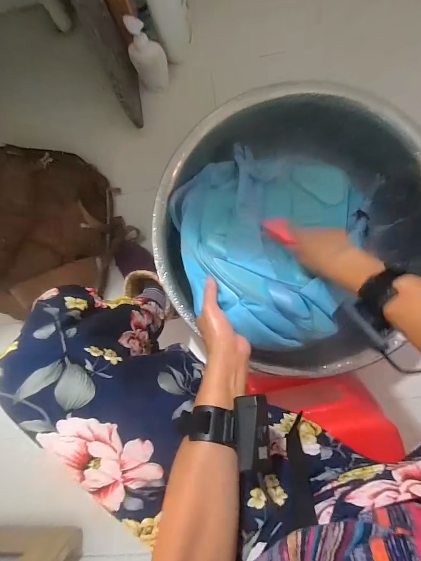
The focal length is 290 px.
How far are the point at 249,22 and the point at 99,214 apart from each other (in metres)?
0.591

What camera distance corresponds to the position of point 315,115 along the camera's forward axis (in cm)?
59.8

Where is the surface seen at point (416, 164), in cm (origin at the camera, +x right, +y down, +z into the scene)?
(40.0, -22.6, 56.2)

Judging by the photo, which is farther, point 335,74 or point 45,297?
point 335,74

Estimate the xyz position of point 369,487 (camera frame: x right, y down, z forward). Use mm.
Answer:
(161, 210, 292)

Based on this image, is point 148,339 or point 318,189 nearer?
point 148,339

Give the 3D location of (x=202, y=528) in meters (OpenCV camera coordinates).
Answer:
(-0.007, 0.228, 0.265)

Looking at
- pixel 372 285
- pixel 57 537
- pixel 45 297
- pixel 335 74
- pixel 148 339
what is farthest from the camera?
pixel 335 74

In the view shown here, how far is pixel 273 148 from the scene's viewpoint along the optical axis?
0.619 metres

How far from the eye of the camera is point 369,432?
46.7 cm

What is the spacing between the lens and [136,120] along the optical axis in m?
0.753

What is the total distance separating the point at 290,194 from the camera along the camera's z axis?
61.3 cm

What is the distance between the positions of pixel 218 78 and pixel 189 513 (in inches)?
34.53

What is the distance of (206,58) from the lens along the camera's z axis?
724mm

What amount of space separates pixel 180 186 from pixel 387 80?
1000 mm

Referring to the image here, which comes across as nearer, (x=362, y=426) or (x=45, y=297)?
(x=45, y=297)

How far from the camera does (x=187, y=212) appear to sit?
1.859ft

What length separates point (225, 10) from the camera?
2.226ft

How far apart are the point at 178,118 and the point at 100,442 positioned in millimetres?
765

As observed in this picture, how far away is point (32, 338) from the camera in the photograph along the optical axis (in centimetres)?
30.9

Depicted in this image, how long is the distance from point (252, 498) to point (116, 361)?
217 mm

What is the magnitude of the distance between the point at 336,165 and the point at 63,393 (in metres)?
0.644

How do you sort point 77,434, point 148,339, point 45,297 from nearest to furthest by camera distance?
1. point 77,434
2. point 45,297
3. point 148,339
